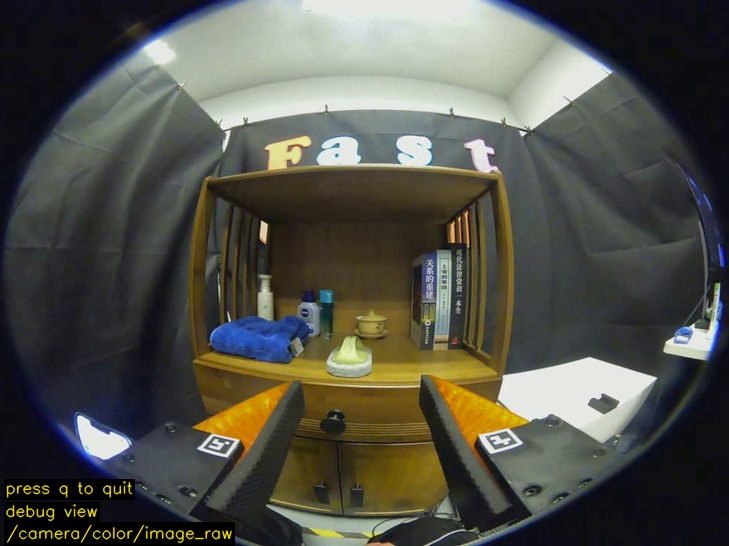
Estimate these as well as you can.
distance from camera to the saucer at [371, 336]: 0.672 m
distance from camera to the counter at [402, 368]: 0.435 m
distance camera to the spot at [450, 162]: 1.150 m
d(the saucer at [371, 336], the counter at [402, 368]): 0.242 m
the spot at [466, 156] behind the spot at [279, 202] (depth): 0.570 m
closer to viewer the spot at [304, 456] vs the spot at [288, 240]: the spot at [304, 456]
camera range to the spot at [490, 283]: 1.042 m
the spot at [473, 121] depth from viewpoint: 1.168 m
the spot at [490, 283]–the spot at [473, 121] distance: 1.161 m
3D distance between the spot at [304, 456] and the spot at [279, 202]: 0.665 m
